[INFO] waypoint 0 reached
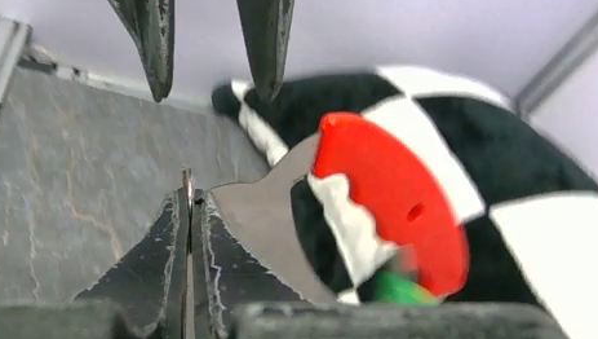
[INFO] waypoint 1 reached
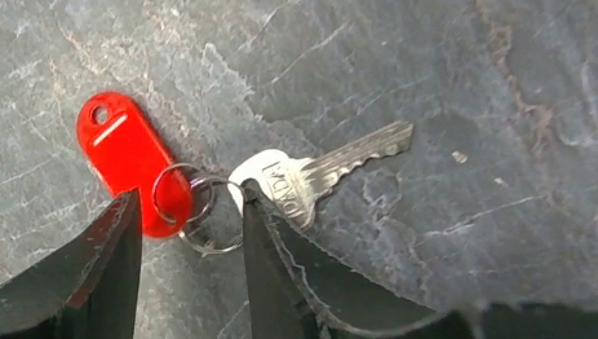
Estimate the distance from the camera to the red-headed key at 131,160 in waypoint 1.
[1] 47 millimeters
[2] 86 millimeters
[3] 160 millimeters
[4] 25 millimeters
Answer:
3
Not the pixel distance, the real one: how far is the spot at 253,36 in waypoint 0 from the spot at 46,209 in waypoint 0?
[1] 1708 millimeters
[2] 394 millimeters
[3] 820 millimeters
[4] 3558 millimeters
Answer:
2
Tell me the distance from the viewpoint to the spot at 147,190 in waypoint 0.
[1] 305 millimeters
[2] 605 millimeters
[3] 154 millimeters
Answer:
2
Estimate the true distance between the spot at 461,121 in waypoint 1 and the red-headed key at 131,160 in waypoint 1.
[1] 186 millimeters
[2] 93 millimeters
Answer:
2
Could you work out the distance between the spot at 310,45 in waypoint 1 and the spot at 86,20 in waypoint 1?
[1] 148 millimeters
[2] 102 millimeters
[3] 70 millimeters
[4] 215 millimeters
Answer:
3
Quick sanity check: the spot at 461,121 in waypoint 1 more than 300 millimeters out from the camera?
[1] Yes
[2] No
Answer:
2
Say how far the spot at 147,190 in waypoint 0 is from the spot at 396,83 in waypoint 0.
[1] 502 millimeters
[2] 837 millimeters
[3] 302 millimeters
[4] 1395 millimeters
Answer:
3
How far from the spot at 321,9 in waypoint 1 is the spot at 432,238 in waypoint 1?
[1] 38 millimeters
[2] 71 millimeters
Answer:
2
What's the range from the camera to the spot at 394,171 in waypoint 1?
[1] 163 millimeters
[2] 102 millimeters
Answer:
1
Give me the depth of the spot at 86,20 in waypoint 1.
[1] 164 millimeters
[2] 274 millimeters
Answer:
1
